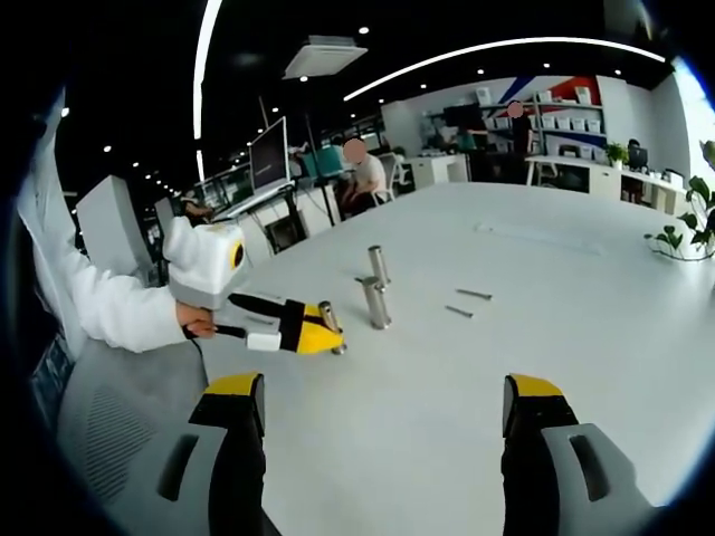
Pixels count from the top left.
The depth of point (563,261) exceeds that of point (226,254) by 13.4cm.
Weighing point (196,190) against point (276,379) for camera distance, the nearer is point (276,379).
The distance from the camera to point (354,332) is 29.3cm.
